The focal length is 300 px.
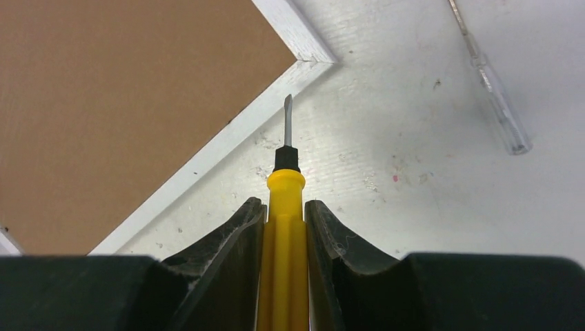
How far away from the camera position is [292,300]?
0.352 feet

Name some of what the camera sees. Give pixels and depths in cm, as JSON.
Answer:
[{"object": "yellow plastic screwdriver", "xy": [283, 200], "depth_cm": 12.6}]

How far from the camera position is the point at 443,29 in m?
0.193

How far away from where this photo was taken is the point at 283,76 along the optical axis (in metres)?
0.211

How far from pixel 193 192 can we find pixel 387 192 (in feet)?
0.580

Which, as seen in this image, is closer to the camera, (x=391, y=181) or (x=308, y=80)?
(x=308, y=80)

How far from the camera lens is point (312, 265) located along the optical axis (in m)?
0.107

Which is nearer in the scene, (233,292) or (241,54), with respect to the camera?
(233,292)

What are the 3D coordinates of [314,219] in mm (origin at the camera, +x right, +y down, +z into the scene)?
(9, 20, 108)

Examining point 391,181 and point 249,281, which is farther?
point 391,181

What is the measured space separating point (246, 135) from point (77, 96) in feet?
0.548

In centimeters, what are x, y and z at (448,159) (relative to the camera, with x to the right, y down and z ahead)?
(11.6, -0.4, 21.8)

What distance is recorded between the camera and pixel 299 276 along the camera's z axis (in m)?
0.112

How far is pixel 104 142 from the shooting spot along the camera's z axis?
277 mm

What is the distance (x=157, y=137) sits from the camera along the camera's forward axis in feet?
0.849

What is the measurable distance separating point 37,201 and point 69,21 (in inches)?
8.18

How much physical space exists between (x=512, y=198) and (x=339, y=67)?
15.7cm

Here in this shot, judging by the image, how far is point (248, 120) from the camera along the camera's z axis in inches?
9.04
